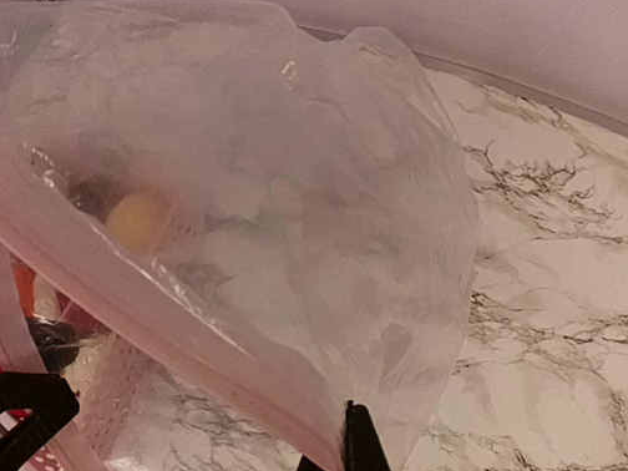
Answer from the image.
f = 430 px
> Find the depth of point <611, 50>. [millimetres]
~311 millimeters.
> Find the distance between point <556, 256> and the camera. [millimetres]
~349 millimeters.
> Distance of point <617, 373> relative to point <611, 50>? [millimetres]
~301 millimeters.
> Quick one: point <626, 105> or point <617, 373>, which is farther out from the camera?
Point <626, 105>.
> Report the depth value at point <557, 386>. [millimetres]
~318 millimeters.
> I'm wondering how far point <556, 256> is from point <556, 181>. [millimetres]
~75 millimeters.
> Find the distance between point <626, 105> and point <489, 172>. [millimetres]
~185 millimeters.
